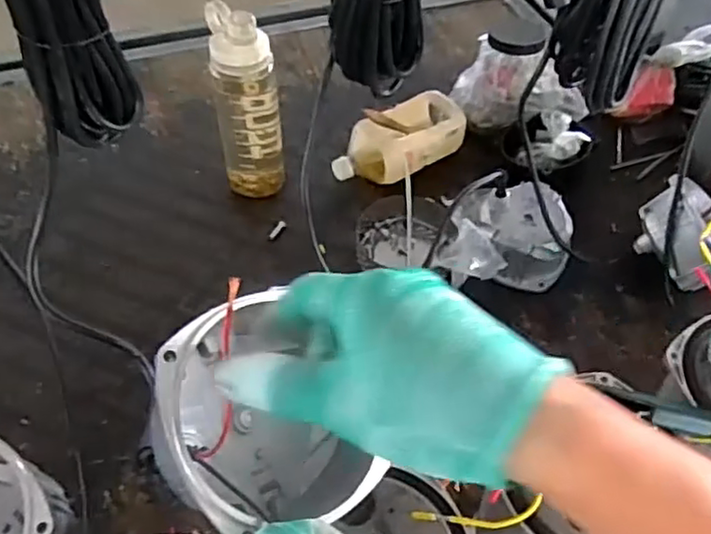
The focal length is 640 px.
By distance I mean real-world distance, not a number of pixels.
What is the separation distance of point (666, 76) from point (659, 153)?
0.426 feet

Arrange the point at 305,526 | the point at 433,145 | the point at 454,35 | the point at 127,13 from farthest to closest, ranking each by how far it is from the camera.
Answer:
the point at 127,13 > the point at 454,35 > the point at 433,145 > the point at 305,526

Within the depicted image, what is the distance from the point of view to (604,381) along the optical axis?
0.47m

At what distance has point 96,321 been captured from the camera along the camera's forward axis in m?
0.77

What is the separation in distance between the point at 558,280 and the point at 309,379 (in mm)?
634

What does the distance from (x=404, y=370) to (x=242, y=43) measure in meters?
0.61

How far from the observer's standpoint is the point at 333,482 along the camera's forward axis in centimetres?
42.2

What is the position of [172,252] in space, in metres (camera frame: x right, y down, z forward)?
(-0.241, -0.019, 0.860)

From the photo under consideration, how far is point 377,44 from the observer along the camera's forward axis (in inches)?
20.46

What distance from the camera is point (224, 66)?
0.78m

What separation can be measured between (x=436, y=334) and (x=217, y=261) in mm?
646

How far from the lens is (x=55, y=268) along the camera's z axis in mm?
795

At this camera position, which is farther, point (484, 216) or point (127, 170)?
point (127, 170)

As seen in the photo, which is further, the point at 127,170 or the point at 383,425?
the point at 127,170

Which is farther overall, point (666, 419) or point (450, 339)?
point (666, 419)

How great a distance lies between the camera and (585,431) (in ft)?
0.75

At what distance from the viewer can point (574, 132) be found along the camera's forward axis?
910 mm

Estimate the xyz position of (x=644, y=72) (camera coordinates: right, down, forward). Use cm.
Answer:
(46.0, -31.0, 100.7)

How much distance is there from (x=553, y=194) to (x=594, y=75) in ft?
0.93

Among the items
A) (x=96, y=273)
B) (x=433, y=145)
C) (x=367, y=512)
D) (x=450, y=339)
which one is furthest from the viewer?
(x=433, y=145)

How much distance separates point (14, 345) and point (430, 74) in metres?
0.83

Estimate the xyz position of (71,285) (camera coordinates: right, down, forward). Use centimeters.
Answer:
(-34.2, 2.2, 78.8)

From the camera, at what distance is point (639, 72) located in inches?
39.95
